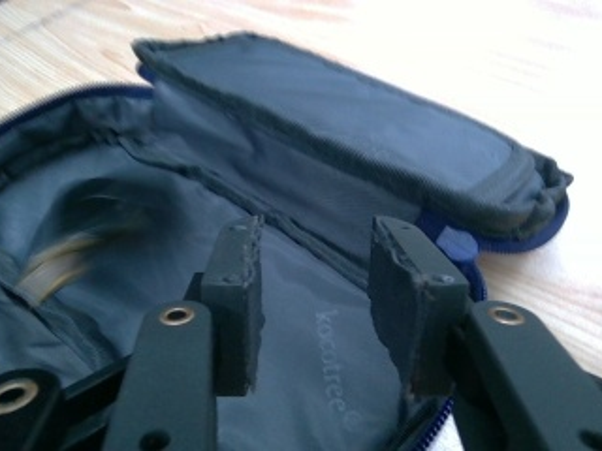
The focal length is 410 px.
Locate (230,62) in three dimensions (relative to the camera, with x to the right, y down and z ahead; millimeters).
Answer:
(-37, -84, 209)

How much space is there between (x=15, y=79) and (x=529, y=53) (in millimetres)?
347

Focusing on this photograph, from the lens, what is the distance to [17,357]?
137 mm

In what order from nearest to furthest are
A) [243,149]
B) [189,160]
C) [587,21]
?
[243,149] → [189,160] → [587,21]

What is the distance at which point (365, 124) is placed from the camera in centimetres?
16.6

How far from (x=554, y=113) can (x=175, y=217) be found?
0.678 feet

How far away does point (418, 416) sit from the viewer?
9.1 centimetres

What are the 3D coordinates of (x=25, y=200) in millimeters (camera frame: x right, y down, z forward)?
(-130, -12, 187)

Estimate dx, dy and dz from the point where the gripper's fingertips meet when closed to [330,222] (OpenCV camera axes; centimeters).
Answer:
(0.8, -0.8, 5.5)

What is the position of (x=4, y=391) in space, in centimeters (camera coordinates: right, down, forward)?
(-4.0, 2.3, 5.3)

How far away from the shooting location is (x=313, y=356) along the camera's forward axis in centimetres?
14.6

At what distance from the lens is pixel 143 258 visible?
17.3cm

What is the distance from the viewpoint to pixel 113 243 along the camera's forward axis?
0.176 meters

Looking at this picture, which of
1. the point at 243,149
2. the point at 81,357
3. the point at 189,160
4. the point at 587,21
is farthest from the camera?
the point at 587,21

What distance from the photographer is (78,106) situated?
7.79 inches

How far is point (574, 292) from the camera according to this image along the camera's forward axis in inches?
6.46

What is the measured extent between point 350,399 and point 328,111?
4.37 inches

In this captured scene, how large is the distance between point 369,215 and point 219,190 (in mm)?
77

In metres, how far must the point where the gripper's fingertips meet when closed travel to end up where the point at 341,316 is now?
0.051

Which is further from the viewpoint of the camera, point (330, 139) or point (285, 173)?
point (285, 173)

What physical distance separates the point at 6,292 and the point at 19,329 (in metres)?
0.020

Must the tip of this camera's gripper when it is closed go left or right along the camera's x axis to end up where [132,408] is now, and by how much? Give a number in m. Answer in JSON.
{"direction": "left", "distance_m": 0.025}

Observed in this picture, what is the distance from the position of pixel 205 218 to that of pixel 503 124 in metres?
0.165

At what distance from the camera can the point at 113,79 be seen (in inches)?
10.75

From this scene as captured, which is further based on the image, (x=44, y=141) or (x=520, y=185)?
(x=44, y=141)

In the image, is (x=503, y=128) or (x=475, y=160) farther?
(x=503, y=128)

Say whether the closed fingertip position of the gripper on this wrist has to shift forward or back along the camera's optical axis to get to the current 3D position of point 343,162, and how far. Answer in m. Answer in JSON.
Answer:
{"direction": "forward", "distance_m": 0.035}
